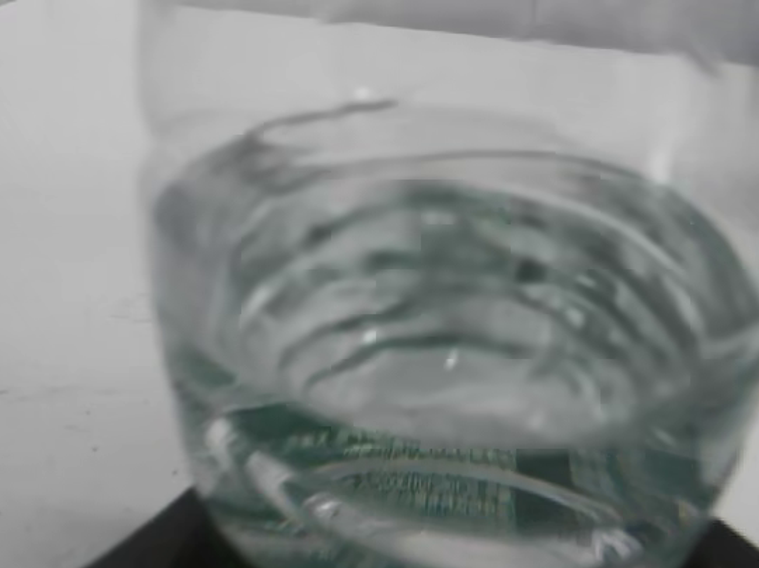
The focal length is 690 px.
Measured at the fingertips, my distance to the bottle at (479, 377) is 77 millimeters.
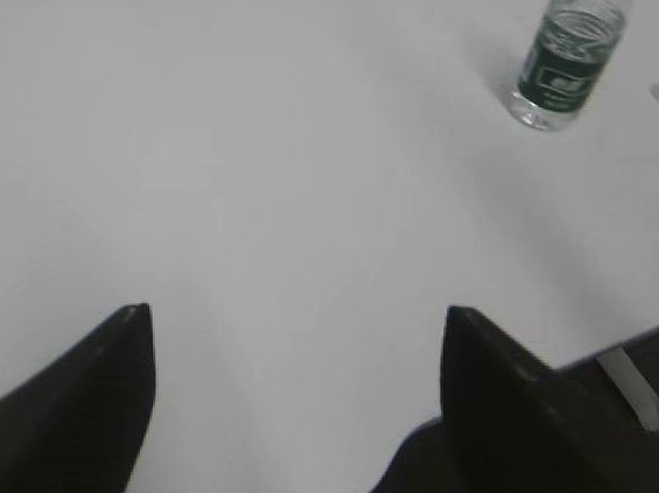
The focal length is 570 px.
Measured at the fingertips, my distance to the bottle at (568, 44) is 424 millimeters.
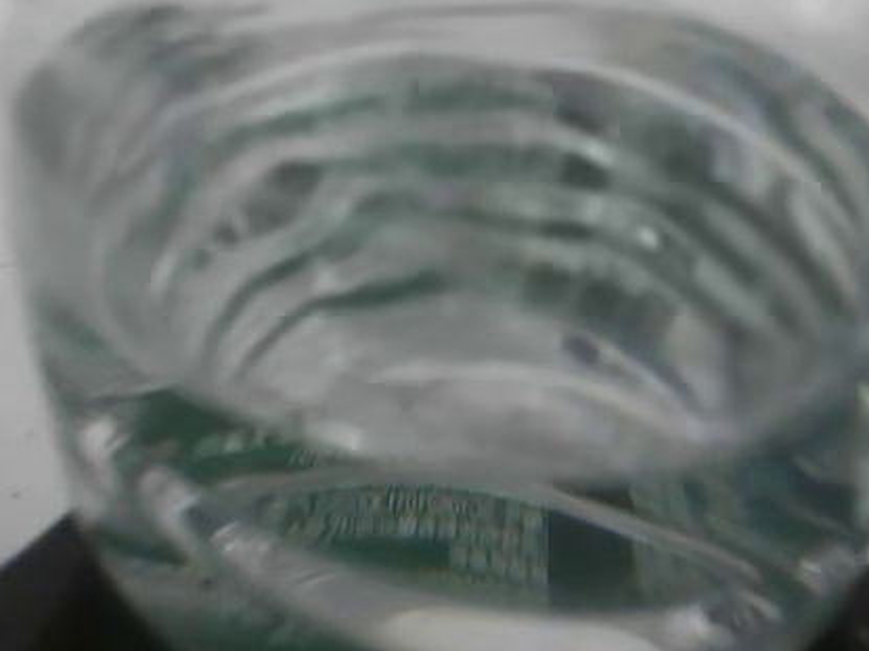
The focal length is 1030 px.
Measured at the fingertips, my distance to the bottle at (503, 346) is 76 millimeters.
